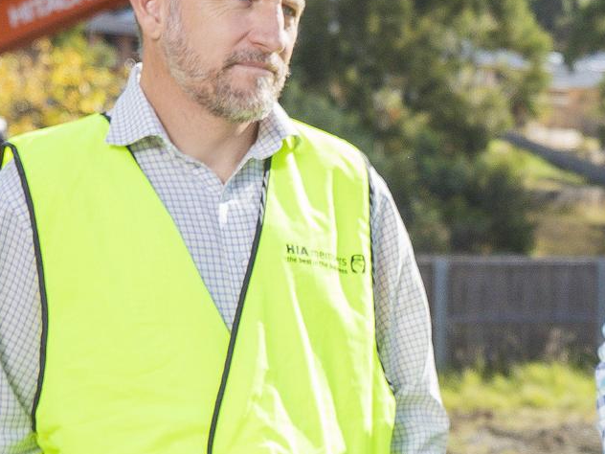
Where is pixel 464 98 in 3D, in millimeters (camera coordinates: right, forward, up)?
(3614, 29799, 2874)

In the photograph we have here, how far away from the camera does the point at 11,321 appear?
2.17 meters

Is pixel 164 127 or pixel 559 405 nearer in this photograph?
pixel 164 127

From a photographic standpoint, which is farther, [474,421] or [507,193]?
[507,193]

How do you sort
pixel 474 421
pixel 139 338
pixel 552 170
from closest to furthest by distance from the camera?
1. pixel 139 338
2. pixel 474 421
3. pixel 552 170

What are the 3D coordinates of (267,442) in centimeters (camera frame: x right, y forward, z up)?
(-5, 208, -34)

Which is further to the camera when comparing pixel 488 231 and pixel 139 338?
pixel 488 231

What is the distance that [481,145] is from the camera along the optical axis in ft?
96.6

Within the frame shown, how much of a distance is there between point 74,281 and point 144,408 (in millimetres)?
239

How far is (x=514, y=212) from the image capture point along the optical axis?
88.8 feet

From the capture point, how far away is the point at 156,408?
6.85 feet

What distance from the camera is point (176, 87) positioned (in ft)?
7.67

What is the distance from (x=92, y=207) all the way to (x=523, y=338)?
15077 mm

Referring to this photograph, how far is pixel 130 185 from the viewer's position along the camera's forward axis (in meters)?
2.23

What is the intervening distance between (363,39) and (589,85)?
75.8 ft

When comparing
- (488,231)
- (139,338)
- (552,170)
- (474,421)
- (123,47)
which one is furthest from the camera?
(123,47)

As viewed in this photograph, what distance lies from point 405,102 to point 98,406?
2780 cm

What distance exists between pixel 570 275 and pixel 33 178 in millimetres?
15356

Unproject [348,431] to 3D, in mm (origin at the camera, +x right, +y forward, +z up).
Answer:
(76, 2201, -335)

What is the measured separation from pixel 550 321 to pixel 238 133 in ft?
49.3

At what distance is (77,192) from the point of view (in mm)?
2203

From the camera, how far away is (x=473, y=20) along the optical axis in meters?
31.4

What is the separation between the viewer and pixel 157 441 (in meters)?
2.07
